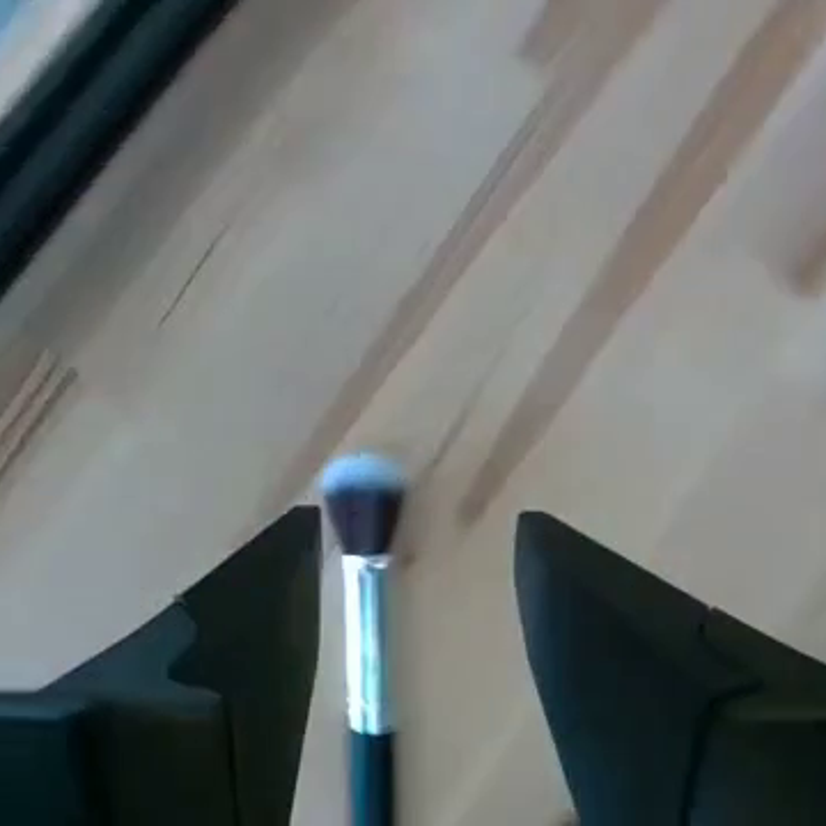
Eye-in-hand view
### Please estimate the fingertips' distance from the brush at x=361, y=602. Reply in plain English.
Straight-line range from the fingertips to the brush at x=361, y=602: 8.3 centimetres.

